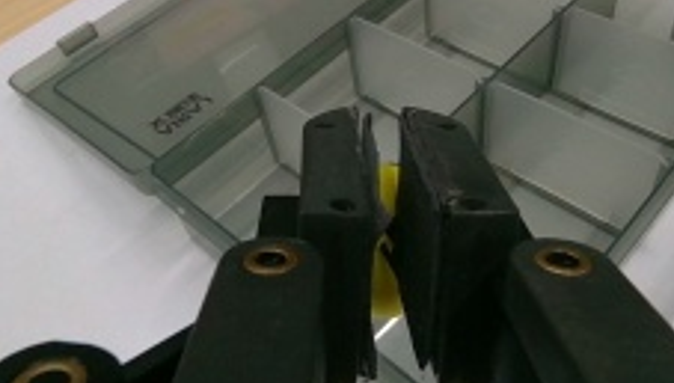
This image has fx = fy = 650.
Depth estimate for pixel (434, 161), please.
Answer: About 94 millimetres from the camera.
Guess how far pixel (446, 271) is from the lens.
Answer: 83 millimetres.
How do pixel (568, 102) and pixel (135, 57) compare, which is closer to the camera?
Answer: Pixel (568, 102) is closer to the camera.
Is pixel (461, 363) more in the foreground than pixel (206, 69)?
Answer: yes
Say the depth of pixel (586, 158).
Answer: Its depth is about 205 millimetres.
